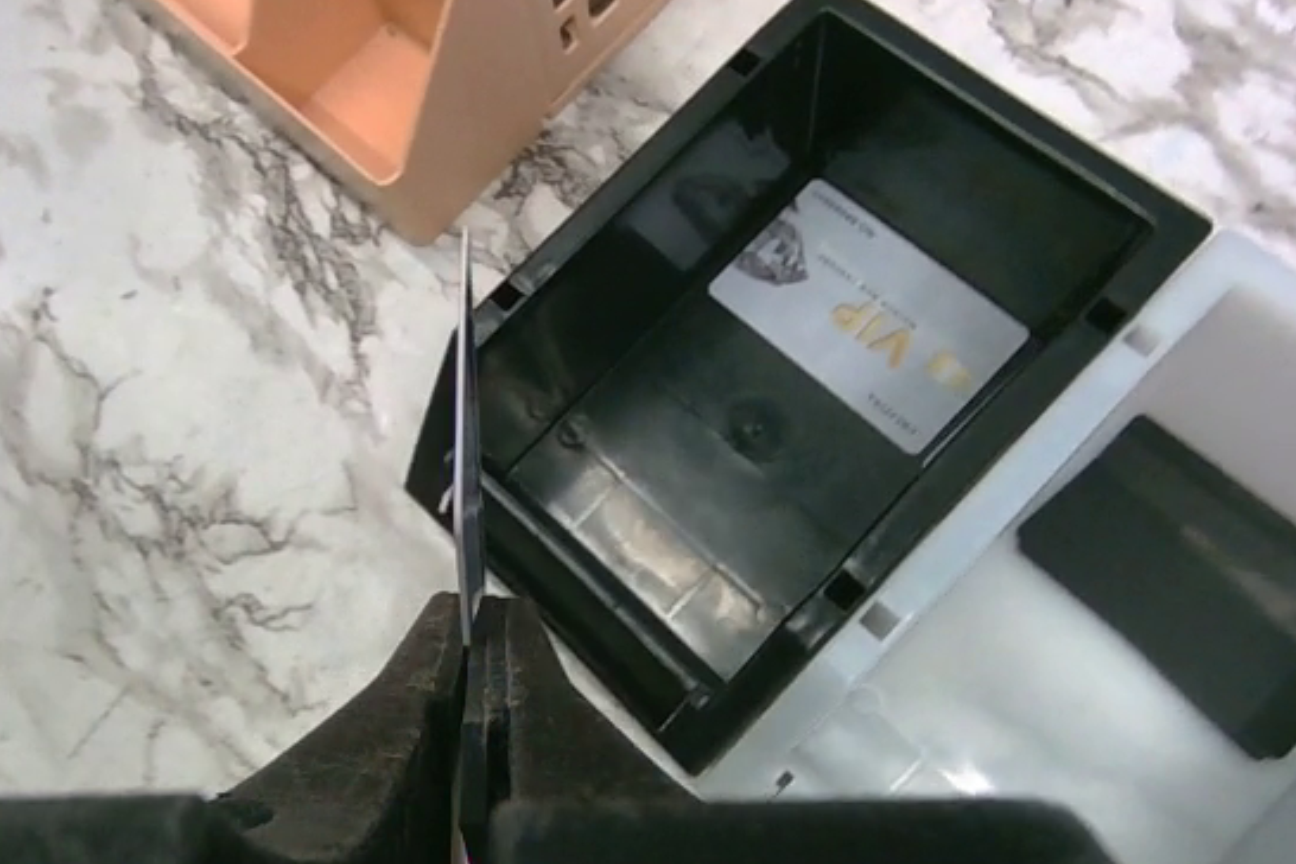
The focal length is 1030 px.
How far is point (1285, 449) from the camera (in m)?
0.261
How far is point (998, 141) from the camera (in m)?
0.259
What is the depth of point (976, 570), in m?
0.301
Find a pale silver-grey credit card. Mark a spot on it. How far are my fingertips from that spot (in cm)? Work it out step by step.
Where the fingertips would meet: pixel (480, 616), depth ≈ 14.9 cm
Pale silver-grey credit card: pixel (858, 305), depth ≈ 32.6 cm
Ahead = object depth − fingertip depth = 32.6 − 14.9 = 17.7 cm
Right of the fingertips ≈ 11.2 cm
Down from the fingertips ≈ -7.7 cm
Distance = √(ahead² + right² + down²) = √(17.7² + 11.2² + (-7.7)²) = 22.3 cm
